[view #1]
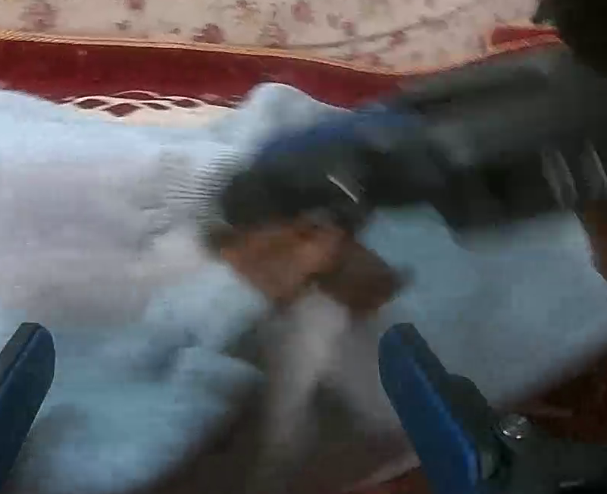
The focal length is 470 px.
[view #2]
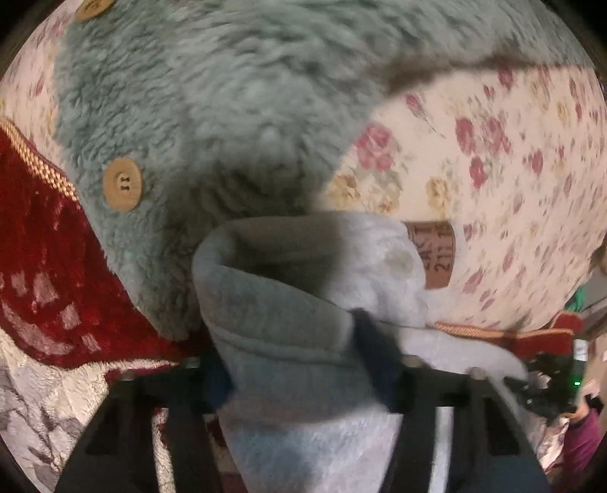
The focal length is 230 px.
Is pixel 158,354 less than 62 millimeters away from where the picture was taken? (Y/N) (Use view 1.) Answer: N
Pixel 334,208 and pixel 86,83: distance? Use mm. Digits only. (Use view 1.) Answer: 390
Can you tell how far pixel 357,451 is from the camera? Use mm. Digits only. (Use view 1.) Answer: 161
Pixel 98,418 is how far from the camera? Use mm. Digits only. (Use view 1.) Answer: 109
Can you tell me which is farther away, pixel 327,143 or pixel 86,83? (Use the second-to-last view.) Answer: pixel 86,83
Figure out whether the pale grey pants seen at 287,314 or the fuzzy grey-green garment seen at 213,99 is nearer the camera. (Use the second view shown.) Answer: fuzzy grey-green garment
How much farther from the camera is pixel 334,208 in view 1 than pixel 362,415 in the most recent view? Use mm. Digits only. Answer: 33
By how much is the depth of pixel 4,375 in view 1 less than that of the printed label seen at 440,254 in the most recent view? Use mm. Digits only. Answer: 22
